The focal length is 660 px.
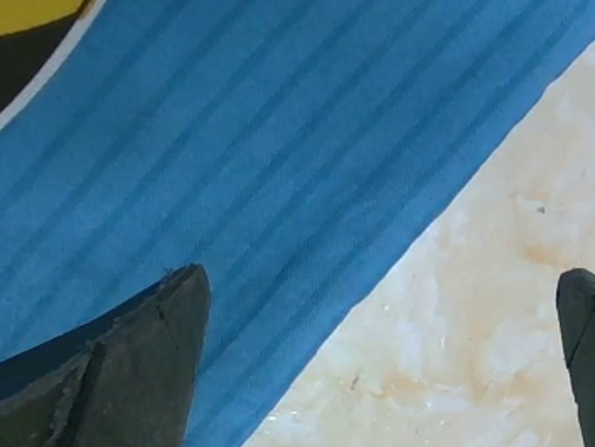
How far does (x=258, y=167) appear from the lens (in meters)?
0.183

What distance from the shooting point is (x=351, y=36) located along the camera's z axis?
0.560ft

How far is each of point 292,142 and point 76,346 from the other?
92mm

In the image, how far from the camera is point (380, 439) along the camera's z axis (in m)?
0.255

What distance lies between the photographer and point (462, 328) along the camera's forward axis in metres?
0.241

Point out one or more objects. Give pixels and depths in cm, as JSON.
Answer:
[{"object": "blue cloth", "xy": [169, 132], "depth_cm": 17.5}]

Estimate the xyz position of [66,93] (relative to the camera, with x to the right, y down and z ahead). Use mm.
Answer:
(-56, -32, 168)

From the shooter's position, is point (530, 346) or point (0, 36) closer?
point (0, 36)

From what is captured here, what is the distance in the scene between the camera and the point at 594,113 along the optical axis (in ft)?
0.710

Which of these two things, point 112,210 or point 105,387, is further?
point 112,210

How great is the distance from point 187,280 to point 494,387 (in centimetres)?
16.1

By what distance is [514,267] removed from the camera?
235 mm

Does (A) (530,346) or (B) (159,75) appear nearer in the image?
(B) (159,75)

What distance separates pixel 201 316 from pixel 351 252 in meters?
0.058

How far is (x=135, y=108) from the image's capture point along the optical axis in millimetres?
171

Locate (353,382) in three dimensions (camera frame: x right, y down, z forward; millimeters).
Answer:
(21, 58, 241)

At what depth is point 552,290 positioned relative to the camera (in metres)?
0.244
